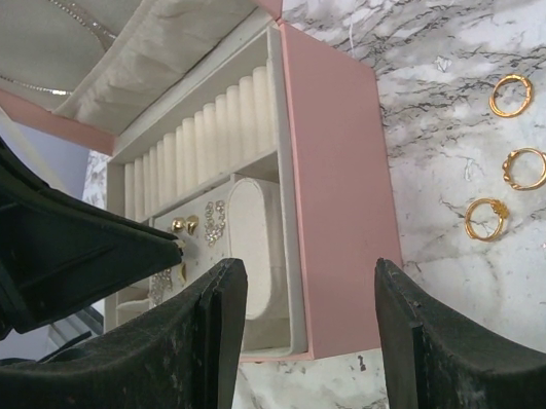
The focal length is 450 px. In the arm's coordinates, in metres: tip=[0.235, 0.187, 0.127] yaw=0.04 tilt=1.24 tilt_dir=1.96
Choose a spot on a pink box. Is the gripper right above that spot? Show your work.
Pink box: pixel (337, 188)
Going straight down, the gripper lands at: (472, 282)
Offset right in the picture ≈ -0.043 m
Offset up in the picture ≈ 0.049 m
Picture right, in the arm's axes = (cos(yaw), sin(yaw)) = (cos(0.04), sin(0.04)) = (0.999, 0.040)
Picture up, in the arm's axes = (-sin(yaw), cos(yaw)) = (-0.040, 0.999)
Move = offset right × picture right + offset up × picture up = -0.043 × (0.999, 0.040) + 0.049 × (-0.040, 0.999) = (-0.045, 0.047) m
Goal = tip + move = (0.235, 0.187) + (-0.045, 0.047) = (0.190, 0.234) m
Length of the move = √((-0.045)² + 0.047²) = 0.065 m
Lined up (within 0.02 m)? 0.065 ≥ 0.02, so no
